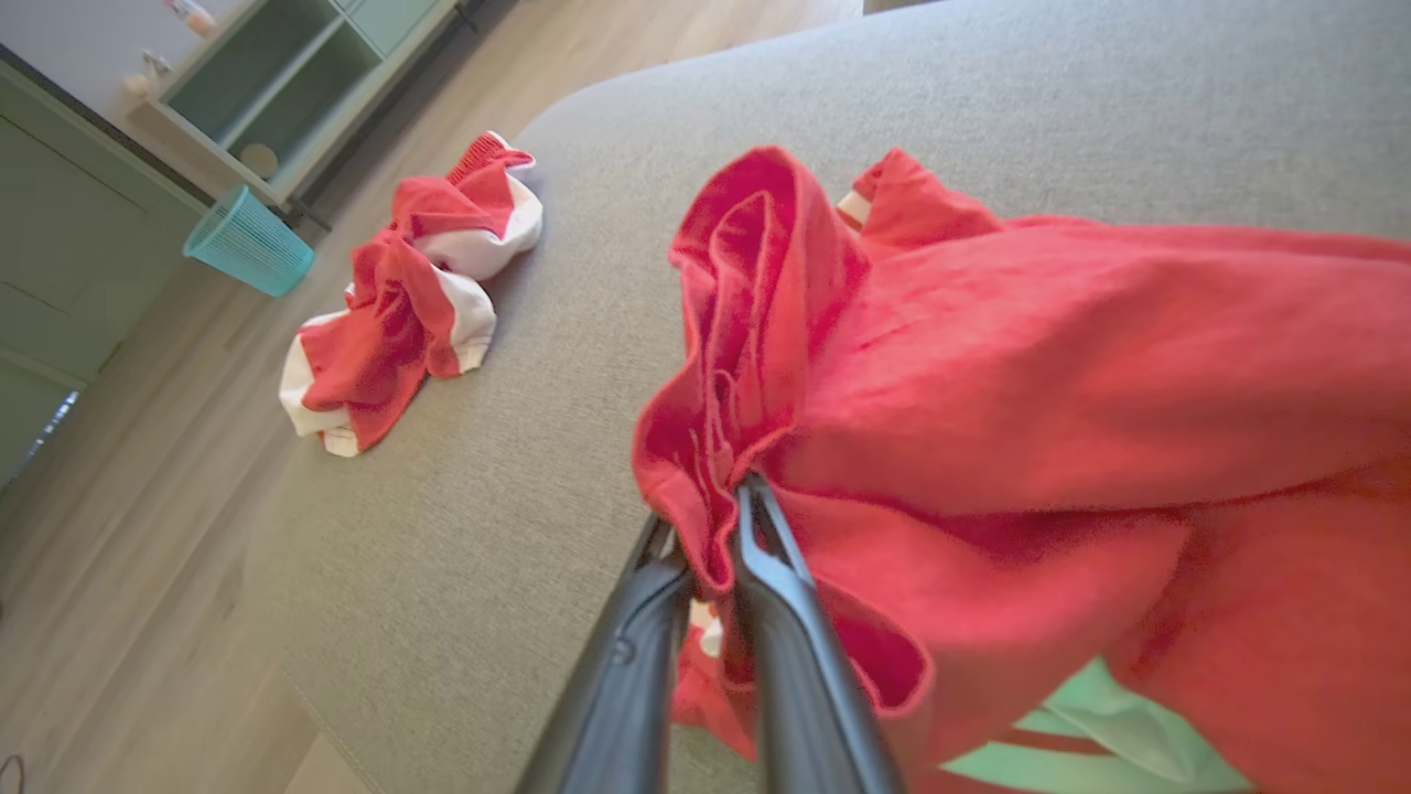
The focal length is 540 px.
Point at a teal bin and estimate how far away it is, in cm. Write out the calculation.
Position in the image: (247, 242)
Edges: (226, 274), (279, 219)
Size in pixels = sqrt((279 - 226)^2 + (274 - 219)^2) = 76 px
Real size: about 21.4 cm
Depth = focal length * real size / size in pixels = 540 * 21.4 / 76 = 152.1 cm
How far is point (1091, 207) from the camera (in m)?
0.175
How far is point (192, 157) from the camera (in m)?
1.502
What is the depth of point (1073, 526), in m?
0.111
